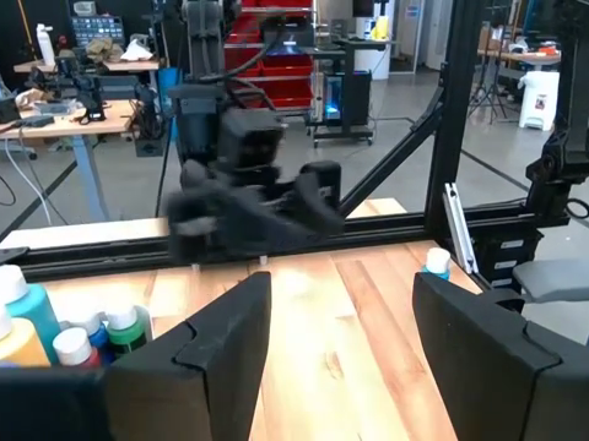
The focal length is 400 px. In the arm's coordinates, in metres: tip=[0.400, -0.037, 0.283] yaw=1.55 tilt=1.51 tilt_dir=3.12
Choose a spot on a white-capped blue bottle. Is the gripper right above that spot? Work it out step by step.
White-capped blue bottle: at (23, 298)
Where the gripper would land: below the picture
Error right in the picture ≈ -0.256 m
Error up in the picture ≈ 0.190 m
Picture right, in the arm's axes = (cos(yaw), sin(yaw)) = (cos(1.55), sin(1.55)) = (0.021, 1.000)
Picture up, in the arm's axes = (-sin(yaw), cos(yaw)) = (-1.000, 0.021)
Move = error right · picture right + error up · picture up = -0.256 · (0.021, 1.000) + 0.190 · (-1.000, 0.021) = (-0.195, -0.252) m
New position = tip + move = (0.400, -0.037) + (-0.195, -0.252) = (0.205, -0.289) m
Distance to move = √((-0.195)² + (-0.252)²) = 0.319 m
Lined up (within 0.02 m)? 0.319 ≥ 0.02, so no
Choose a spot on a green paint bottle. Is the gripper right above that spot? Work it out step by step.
Green paint bottle: at (127, 328)
Where the gripper would land: below the picture
Error right in the picture ≈ -0.188 m
Error up in the picture ≈ 0.216 m
Picture right, in the arm's axes = (cos(yaw), sin(yaw)) = (cos(1.55), sin(1.55)) = (0.021, 1.000)
Picture up, in the arm's axes = (-sin(yaw), cos(yaw)) = (-1.000, 0.021)
Move = error right · picture right + error up · picture up = -0.188 · (0.021, 1.000) + 0.216 · (-1.000, 0.021) = (-0.220, -0.183) m
New position = tip + move = (0.400, -0.037) + (-0.220, -0.183) = (0.180, -0.220) m
Distance to move = √((-0.220)² + (-0.183)²) = 0.286 m
Lined up (within 0.02 m)? 0.286 ≥ 0.02, so no
